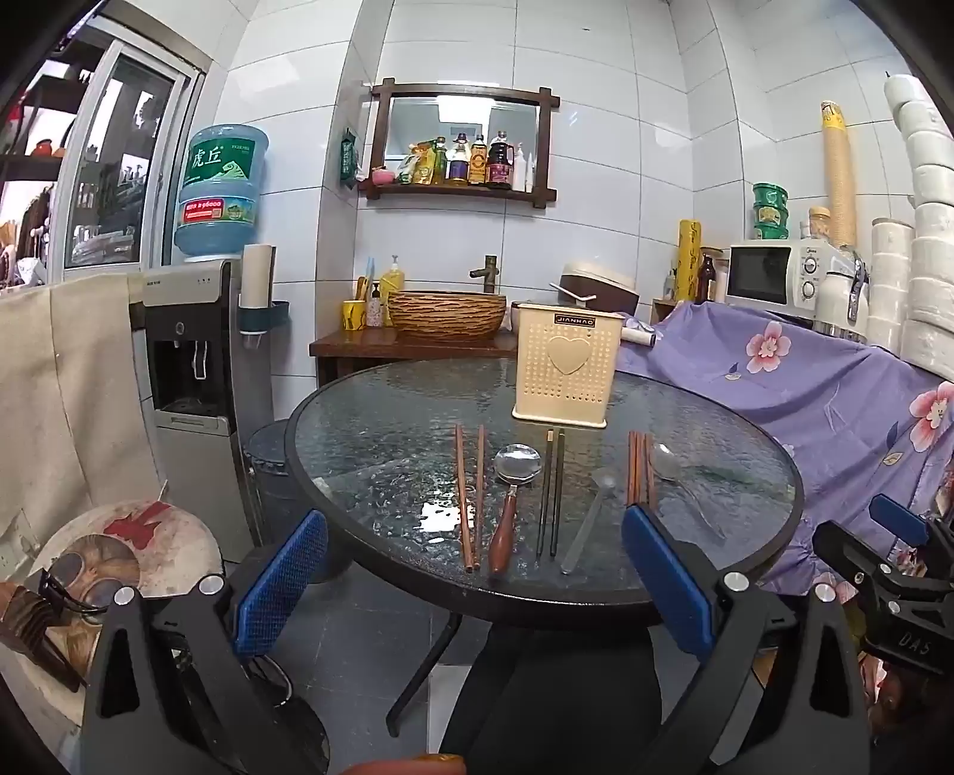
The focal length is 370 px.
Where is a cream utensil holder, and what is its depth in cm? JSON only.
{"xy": [564, 365], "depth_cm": 47.6}
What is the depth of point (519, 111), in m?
1.187
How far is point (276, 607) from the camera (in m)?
0.071
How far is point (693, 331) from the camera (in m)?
1.110
